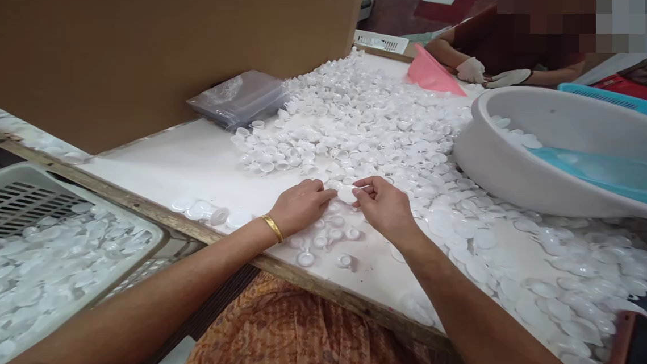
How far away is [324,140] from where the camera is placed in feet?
1.352

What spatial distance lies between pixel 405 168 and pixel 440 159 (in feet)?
0.312

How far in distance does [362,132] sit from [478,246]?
0.390 m

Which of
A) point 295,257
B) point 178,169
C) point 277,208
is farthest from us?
point 178,169

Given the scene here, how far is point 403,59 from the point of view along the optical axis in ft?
2.656

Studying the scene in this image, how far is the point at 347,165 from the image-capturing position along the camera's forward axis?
394 millimetres

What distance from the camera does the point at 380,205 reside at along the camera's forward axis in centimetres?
24.1

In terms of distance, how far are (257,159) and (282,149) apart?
0.201 ft

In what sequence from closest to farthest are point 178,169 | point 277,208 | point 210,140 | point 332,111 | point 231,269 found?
point 231,269, point 277,208, point 178,169, point 210,140, point 332,111

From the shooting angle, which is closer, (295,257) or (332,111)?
(295,257)

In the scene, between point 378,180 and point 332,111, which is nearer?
point 378,180

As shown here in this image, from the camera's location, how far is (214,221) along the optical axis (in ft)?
0.936

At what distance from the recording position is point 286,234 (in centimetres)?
24.0

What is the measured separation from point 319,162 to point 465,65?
0.887 metres

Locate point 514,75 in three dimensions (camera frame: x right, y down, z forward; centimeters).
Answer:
(73.0, -54.4, 70.1)

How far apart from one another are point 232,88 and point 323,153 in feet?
0.941

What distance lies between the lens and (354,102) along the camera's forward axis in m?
0.523

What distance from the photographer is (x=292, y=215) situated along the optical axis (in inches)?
9.59

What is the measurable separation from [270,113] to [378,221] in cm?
43.7

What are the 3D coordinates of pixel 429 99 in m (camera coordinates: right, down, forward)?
(0.336, -0.347, 0.571)

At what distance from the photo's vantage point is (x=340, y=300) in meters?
0.244

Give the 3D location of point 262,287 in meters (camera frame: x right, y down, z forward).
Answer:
(-0.122, 0.277, 0.362)

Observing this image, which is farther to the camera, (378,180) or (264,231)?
(378,180)
